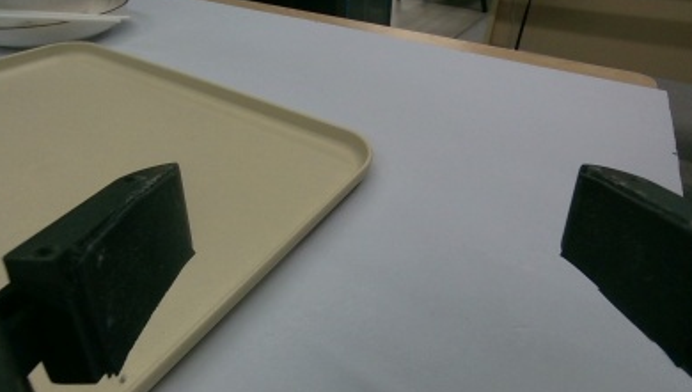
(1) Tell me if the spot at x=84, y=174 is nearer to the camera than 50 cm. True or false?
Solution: True
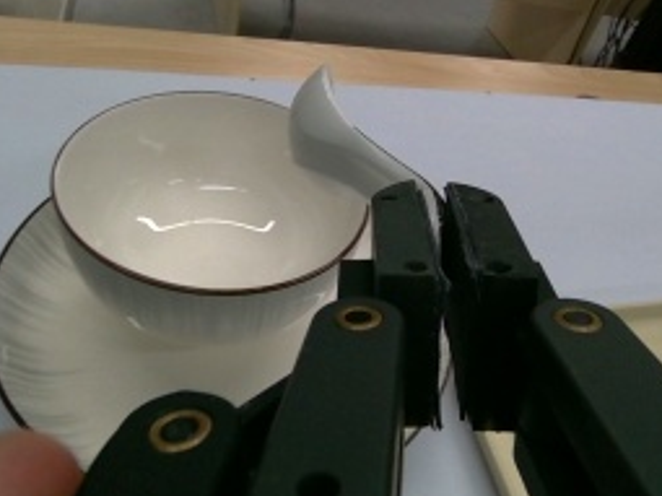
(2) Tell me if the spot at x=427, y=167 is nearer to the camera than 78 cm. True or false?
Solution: True
